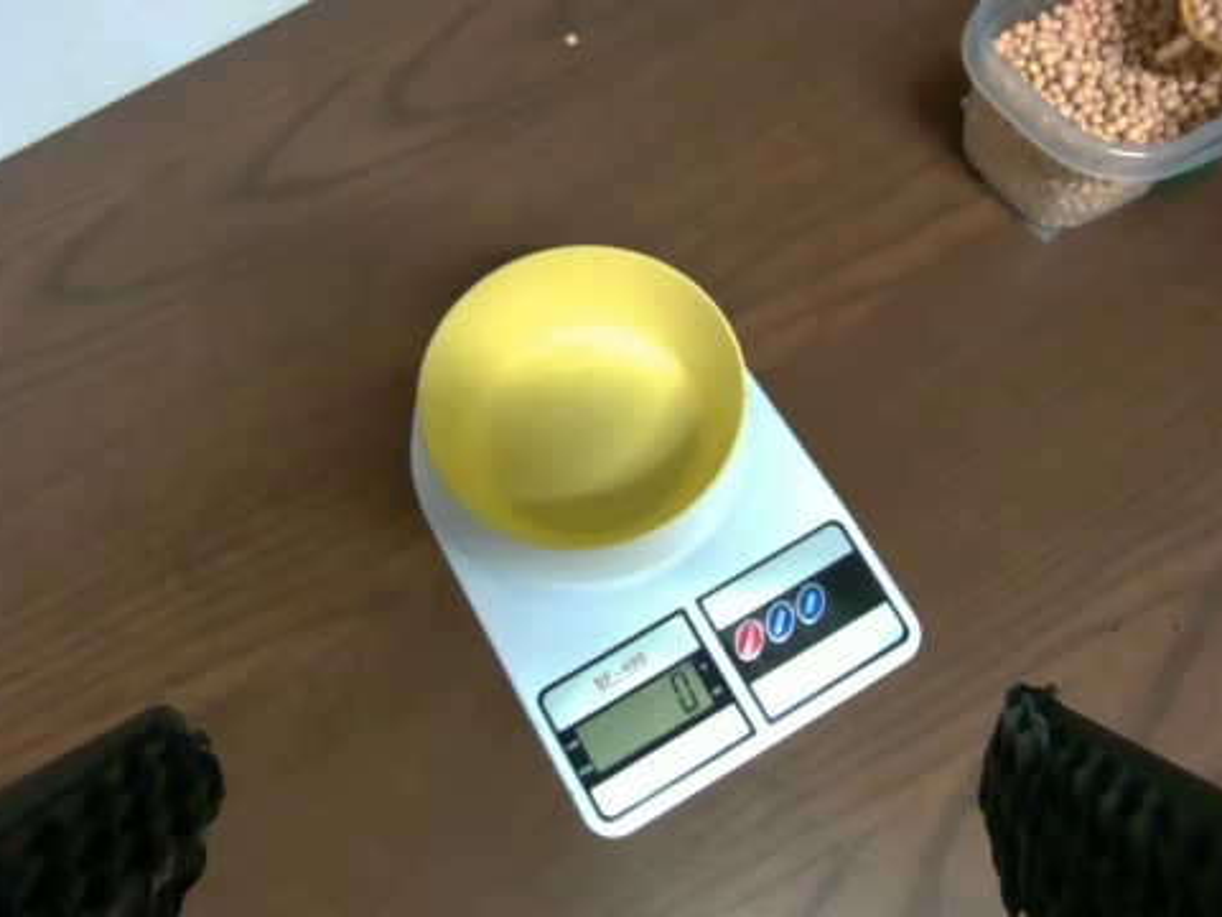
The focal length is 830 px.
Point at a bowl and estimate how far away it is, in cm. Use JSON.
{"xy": [581, 393], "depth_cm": 33.9}
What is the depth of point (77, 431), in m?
0.404
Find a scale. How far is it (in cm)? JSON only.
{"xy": [658, 689], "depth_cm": 32.4}
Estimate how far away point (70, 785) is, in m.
0.072
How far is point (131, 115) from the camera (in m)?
0.472
